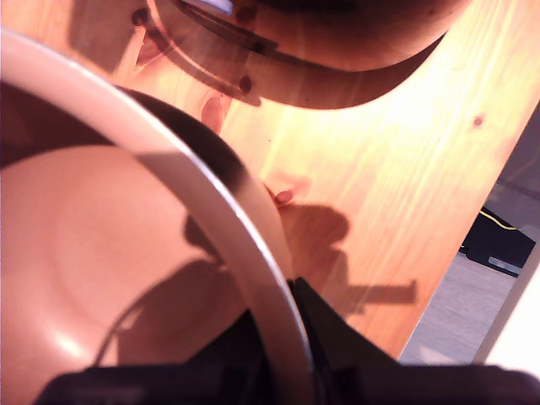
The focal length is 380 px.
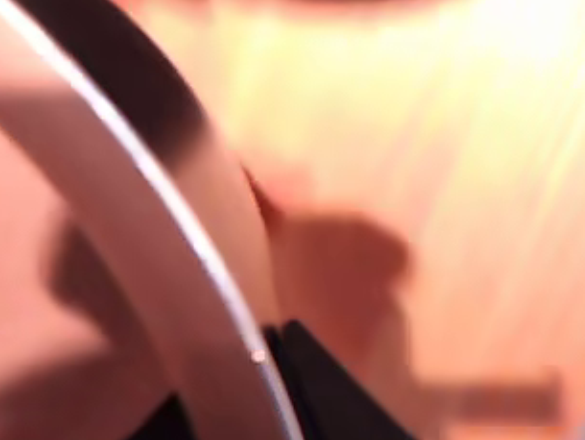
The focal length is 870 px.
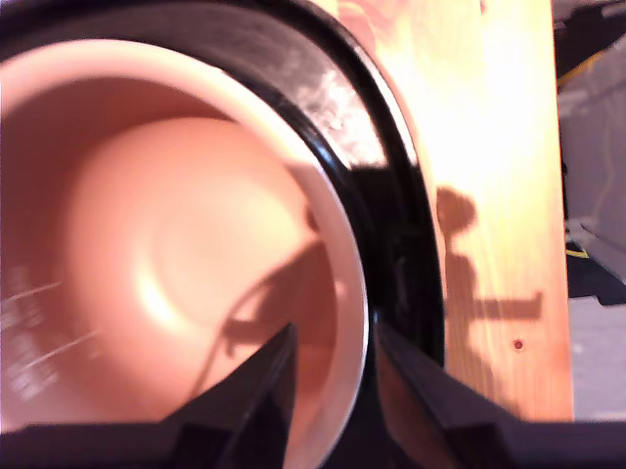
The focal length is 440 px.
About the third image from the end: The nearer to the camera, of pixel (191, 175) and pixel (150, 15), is pixel (191, 175).
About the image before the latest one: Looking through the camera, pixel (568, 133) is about 34.0 cm away.
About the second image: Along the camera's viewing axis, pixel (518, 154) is 34.3 cm out.
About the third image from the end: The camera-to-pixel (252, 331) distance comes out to 9.4 cm.
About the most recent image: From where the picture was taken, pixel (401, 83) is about 30.3 cm away.
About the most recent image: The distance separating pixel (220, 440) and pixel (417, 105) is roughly 27.5 cm.
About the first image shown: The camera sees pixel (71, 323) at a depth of 16.7 cm.
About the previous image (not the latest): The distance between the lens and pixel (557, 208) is 34.6 cm.
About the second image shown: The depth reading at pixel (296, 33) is 33.9 cm.
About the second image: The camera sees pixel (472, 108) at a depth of 34.0 cm.
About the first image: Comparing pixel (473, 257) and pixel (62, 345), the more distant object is pixel (473, 257).
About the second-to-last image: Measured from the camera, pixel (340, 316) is 36.1 cm away.
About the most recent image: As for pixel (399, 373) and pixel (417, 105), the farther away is pixel (417, 105).
